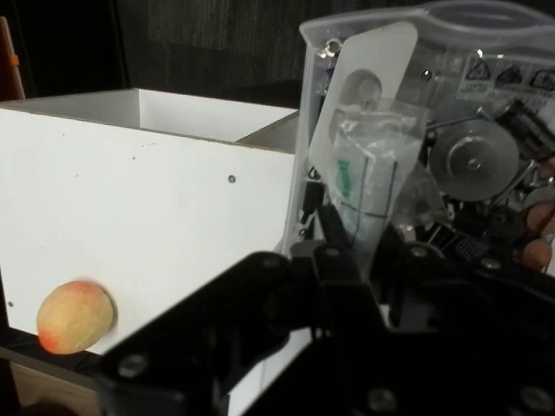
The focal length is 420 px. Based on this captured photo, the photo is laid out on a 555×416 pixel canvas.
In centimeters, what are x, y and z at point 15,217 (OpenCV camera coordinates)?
(-30.9, 1.1, 49.7)

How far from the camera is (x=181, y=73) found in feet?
4.01

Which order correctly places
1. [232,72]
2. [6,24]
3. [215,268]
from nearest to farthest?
[215,268] → [6,24] → [232,72]

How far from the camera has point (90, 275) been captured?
492 mm

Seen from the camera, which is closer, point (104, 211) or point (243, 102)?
point (104, 211)

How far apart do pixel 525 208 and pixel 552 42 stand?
86 mm

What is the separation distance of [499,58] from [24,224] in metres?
0.51

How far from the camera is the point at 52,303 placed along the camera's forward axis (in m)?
0.45

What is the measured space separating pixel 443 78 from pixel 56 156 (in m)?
0.40

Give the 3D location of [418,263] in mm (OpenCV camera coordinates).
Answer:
(40, 16, 121)

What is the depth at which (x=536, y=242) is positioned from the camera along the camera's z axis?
23.2 centimetres

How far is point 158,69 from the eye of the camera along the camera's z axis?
123.7 cm

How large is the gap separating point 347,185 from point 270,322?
53mm

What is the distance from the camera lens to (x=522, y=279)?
113mm

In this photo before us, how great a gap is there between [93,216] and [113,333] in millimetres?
150

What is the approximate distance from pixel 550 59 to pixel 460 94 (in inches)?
1.58

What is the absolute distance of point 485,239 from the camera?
0.780 ft

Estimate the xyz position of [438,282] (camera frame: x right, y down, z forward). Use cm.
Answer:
(4.0, 1.8, 10.5)

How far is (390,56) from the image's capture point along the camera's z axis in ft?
0.67

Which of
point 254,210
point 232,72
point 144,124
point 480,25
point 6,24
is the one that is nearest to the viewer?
point 480,25

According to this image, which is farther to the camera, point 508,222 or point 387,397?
point 508,222

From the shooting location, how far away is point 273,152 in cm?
38.6

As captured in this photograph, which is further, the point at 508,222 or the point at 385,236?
the point at 508,222
